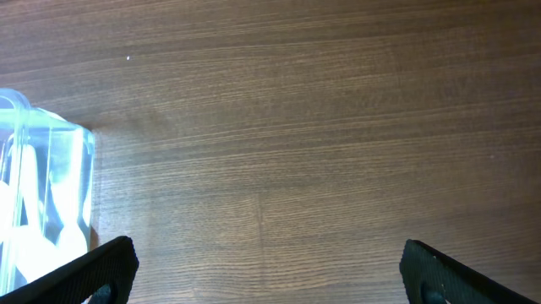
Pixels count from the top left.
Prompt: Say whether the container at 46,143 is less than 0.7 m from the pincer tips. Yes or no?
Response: Yes

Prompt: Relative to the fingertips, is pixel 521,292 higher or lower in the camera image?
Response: Lower

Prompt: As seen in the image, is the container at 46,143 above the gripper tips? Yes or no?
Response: Yes

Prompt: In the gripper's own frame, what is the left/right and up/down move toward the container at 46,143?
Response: 0.254 m left / 0.050 m down

